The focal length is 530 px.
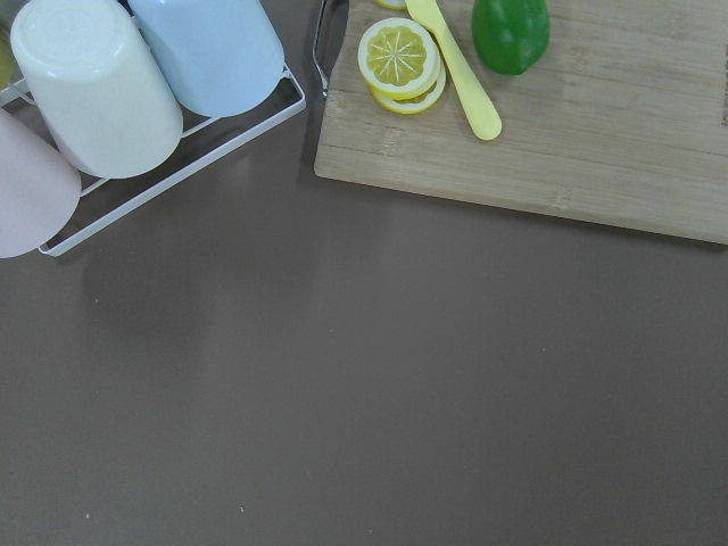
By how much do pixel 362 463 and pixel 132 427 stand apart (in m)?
0.170

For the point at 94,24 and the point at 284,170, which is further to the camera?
the point at 284,170

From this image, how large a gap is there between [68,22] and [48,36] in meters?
0.012

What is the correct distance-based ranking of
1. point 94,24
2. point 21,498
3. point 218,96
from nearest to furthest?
point 94,24
point 218,96
point 21,498

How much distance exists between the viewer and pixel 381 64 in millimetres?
390

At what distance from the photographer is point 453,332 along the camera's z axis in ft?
1.300

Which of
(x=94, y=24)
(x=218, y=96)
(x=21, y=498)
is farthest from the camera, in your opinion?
(x=21, y=498)

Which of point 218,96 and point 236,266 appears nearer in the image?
point 218,96

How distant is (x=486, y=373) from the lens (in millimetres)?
393

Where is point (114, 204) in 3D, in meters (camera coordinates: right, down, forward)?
(-0.191, -0.055, 0.405)

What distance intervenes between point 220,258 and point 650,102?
0.352m

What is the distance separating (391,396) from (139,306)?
0.657 feet

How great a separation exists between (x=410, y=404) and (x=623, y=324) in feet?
0.564

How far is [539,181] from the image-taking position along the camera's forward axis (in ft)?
1.307

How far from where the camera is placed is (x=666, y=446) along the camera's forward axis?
1.272ft

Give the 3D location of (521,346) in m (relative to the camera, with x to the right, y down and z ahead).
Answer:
(0.117, 0.052, 0.396)

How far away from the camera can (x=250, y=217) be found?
40.6 cm

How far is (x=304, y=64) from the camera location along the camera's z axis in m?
0.423

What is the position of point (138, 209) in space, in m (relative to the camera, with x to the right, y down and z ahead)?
(-0.174, -0.051, 0.406)

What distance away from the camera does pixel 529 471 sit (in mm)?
385

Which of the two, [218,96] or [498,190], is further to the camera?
[498,190]

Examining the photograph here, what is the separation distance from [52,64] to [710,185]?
43.9cm

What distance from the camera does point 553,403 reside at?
39.1 cm
